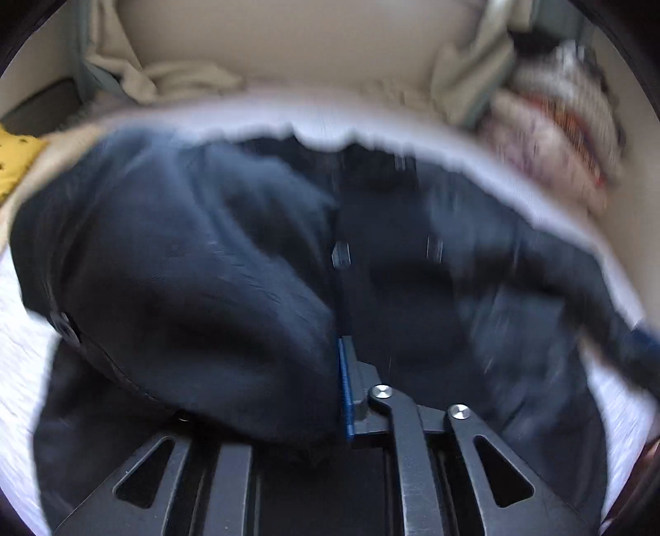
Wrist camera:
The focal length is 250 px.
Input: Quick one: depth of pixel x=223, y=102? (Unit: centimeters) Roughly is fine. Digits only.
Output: 42
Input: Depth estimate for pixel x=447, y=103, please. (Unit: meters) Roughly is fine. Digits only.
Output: 0.56
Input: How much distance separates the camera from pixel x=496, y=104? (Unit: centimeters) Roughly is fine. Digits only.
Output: 45
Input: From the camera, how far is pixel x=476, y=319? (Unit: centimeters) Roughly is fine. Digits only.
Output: 16
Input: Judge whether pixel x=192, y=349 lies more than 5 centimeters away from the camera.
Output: yes
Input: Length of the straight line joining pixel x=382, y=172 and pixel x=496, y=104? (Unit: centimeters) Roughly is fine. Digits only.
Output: 59
